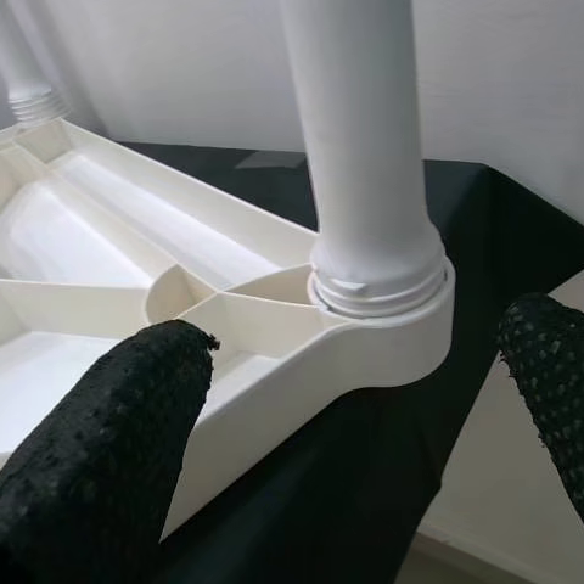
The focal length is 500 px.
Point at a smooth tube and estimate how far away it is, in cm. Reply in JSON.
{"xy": [378, 267], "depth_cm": 18.4}
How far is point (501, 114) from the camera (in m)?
0.345
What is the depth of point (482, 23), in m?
0.323
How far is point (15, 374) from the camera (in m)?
0.231
